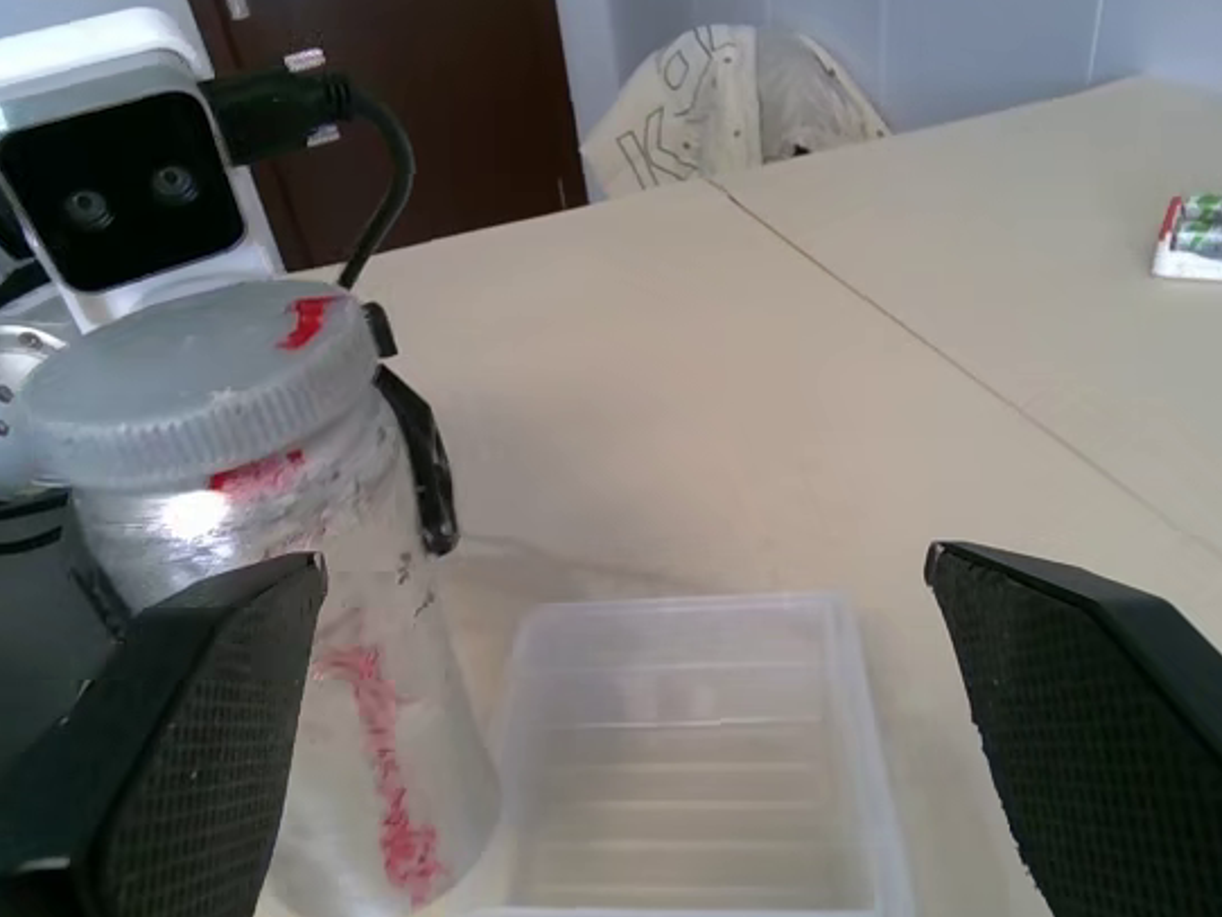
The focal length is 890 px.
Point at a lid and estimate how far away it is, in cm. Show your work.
Pixel: (202, 385)
Endpoints: (26, 431), (371, 339)
Size in the image = sqrt((371 - 26)**2 + (431 - 339)**2) = 357 px
True size ~ 4.9 cm
Distance = focal length * true size / size in the image = 890 * 4.9 / 357 = 12.2 cm
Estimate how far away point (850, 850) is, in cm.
22.9
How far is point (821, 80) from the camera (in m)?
1.195
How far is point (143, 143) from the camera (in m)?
0.174
